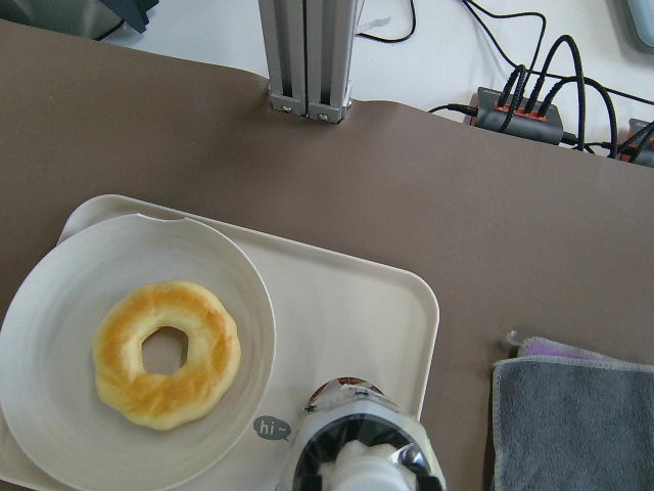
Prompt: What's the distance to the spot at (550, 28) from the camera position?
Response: 578 mm

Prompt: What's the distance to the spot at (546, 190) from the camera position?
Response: 408 mm

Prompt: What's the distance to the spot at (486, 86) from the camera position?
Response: 555 mm

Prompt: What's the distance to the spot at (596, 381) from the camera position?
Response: 358 mm

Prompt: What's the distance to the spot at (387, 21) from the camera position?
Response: 577 mm

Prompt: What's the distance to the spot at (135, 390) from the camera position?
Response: 326 mm

